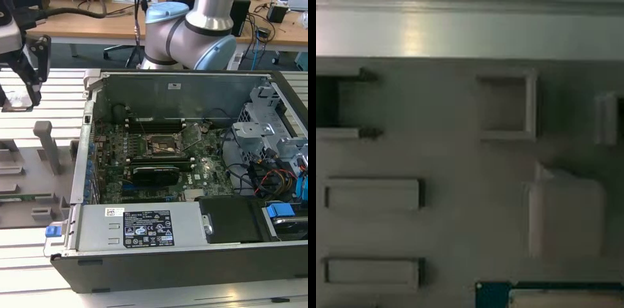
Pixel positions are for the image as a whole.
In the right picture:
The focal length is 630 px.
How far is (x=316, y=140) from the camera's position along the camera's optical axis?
0.375m

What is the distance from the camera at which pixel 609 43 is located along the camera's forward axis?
365 mm

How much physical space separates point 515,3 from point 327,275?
19.2 cm

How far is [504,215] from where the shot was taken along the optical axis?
14.52 inches

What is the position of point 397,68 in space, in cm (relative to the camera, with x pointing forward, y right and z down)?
(37.0, -4.2, -5.0)

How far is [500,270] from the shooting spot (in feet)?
1.218

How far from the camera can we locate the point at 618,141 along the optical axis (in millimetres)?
325

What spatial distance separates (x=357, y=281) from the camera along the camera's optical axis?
1.201 ft

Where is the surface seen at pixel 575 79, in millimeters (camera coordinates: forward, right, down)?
(362, 62, -44)

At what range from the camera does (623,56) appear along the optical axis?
0.364 m

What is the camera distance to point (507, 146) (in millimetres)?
366

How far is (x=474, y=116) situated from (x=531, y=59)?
47mm

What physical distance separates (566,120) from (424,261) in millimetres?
117

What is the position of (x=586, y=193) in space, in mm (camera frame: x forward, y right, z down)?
(227, 43, 14)

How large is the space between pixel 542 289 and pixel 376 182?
222mm

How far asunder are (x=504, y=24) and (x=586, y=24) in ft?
0.160

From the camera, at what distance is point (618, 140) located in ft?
1.066
